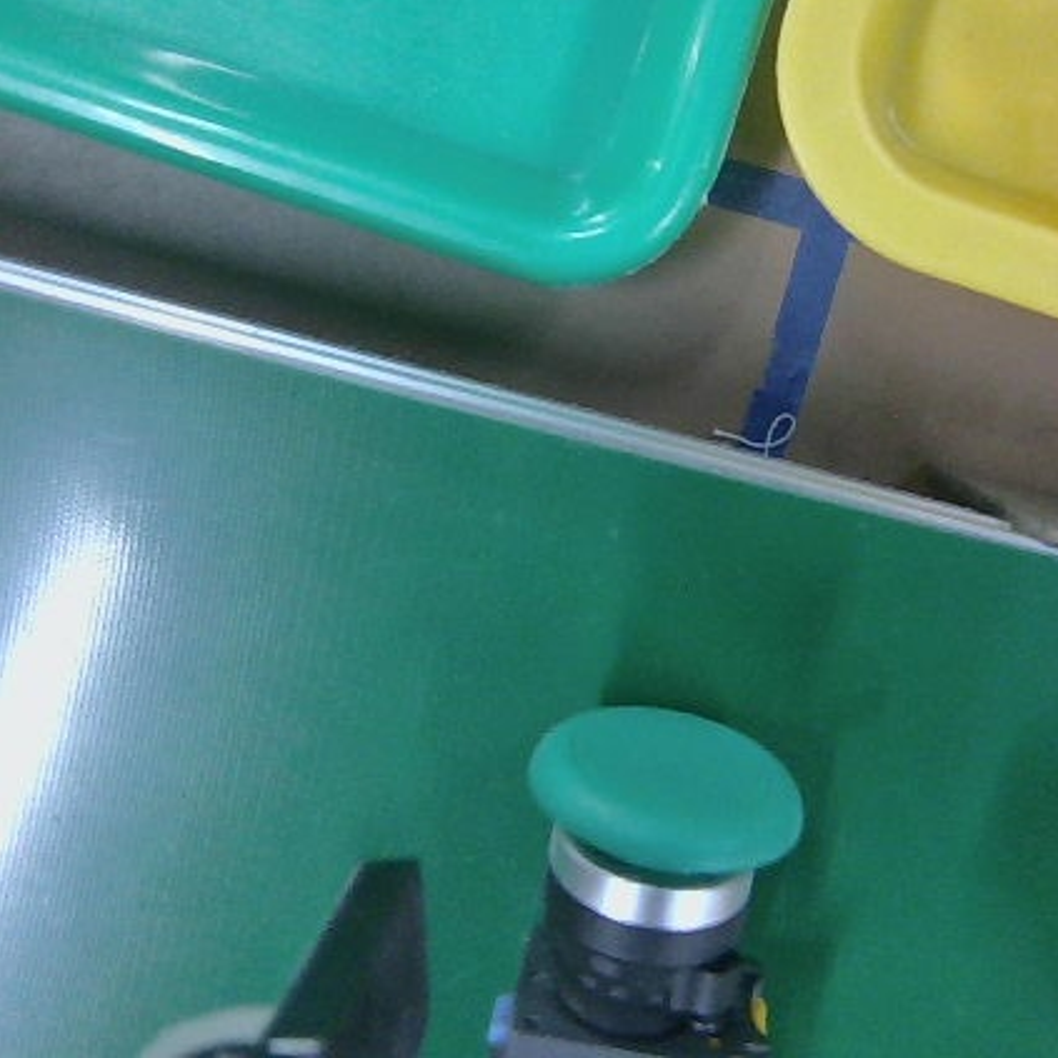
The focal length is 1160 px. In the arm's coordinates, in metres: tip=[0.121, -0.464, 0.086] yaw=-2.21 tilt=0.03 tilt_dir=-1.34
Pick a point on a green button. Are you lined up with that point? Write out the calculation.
Green button: pixel (669, 794)
Where the gripper would land: (768, 876)
Gap right in the image: about -0.013 m
Gap up in the image: about 0.012 m
Image right, in the arm's axes = (cos(yaw), sin(yaw)) = (cos(-2.21), sin(-2.21)) = (-0.597, -0.803)
Image up, in the arm's axes = (-sin(yaw), cos(yaw)) = (0.803, -0.597)
Move = gap right * image right + gap up * image up = -0.013 * (-0.597, -0.803) + 0.012 * (0.803, -0.597) = (0.017, 0.003) m
Target = tip + move = (0.121, -0.464) + (0.017, 0.003) = (0.138, -0.461) m
Distance to move = sqrt(0.017^2 + 0.003^2) = 0.017 m
Lined up (within 0.02 m)? 0.017 < 0.02, so yes
